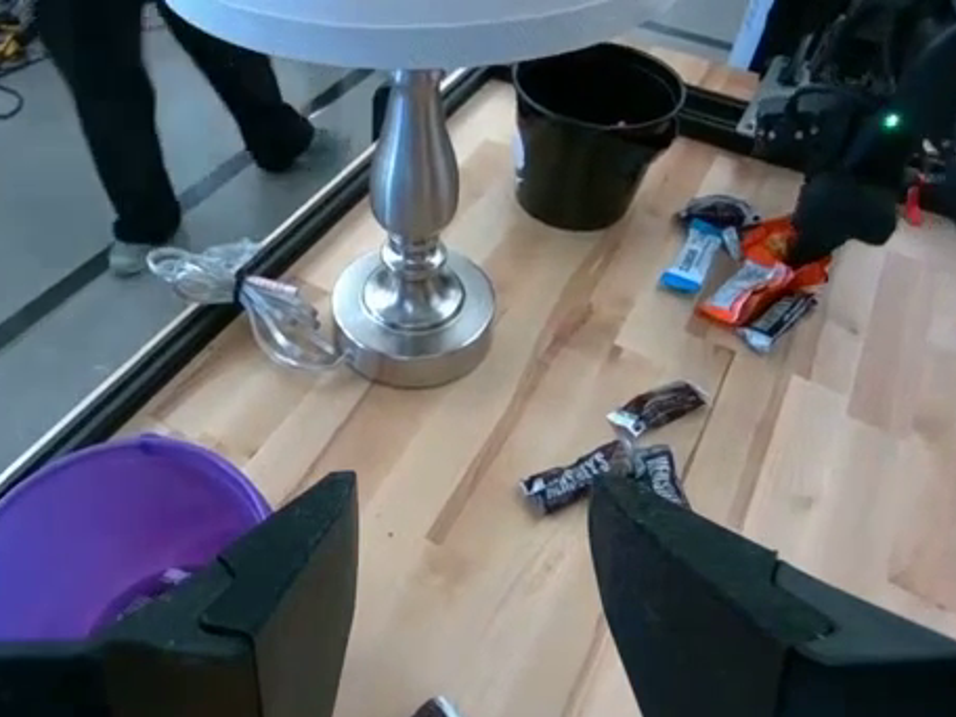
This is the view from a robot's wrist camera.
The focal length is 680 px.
Prompt: how far left-right is the purple basket at (97,556) relative to the hand
A: 18.9 cm right B: 18.9 cm left
Response: B

Prompt: Gripper frame: the purple basket at (97,556)'s up/down offset from the tool axis?
A: 16.5 cm down B: 16.5 cm up
Response: A

Prompt: How much more must the gripper move forward for its fingers to be level with the purple basket at (97,556)?
A: 22.6 cm B: 39.1 cm
Response: A

